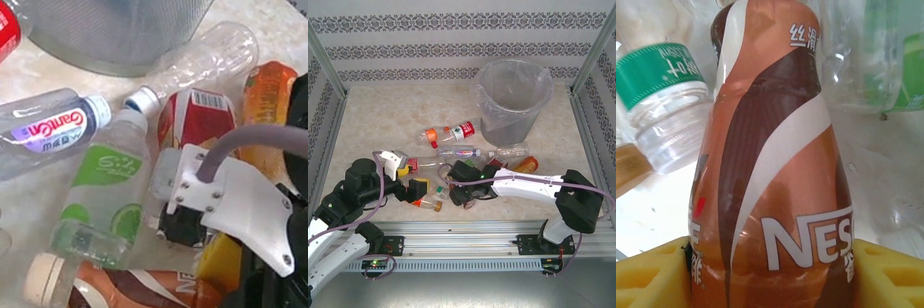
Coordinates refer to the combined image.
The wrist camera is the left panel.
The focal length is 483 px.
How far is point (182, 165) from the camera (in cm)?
22.4
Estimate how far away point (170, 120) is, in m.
0.43
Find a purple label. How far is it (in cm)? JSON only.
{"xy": [55, 130], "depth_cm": 37.1}
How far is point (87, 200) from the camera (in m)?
0.34
